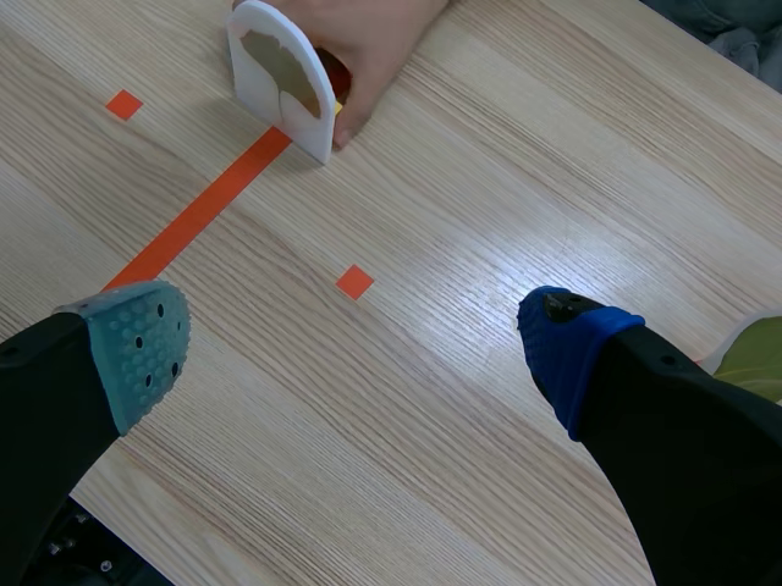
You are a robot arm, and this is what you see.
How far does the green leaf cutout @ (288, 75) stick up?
~8 cm
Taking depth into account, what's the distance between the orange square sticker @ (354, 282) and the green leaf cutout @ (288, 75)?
~14 cm
